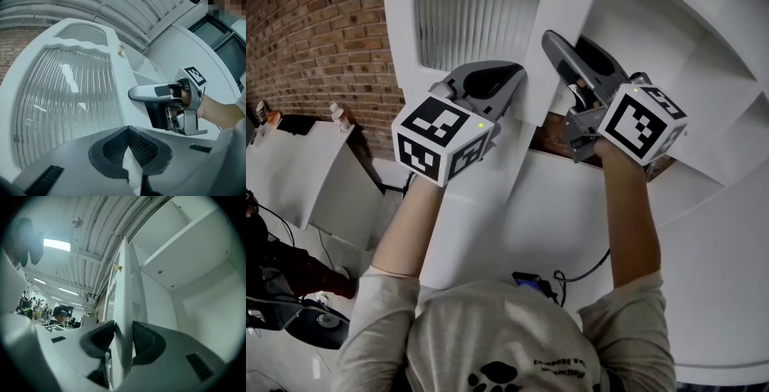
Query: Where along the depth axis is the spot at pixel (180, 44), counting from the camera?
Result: Around 710 millimetres.
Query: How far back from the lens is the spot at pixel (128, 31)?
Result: Around 867 millimetres.
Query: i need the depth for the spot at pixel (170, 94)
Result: Around 106 millimetres.
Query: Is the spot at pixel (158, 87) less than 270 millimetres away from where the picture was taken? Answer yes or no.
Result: Yes.
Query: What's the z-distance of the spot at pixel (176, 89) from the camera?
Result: Around 111 millimetres.
